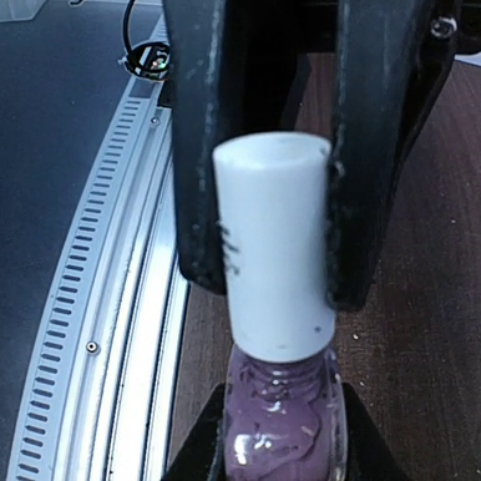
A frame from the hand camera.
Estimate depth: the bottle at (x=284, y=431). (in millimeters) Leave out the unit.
60
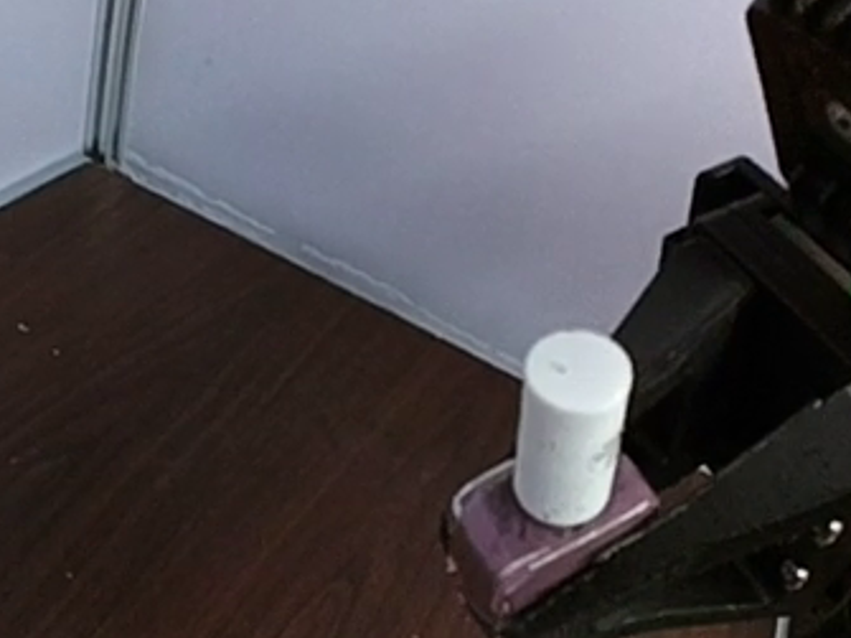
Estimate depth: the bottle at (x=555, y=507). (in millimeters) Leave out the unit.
134
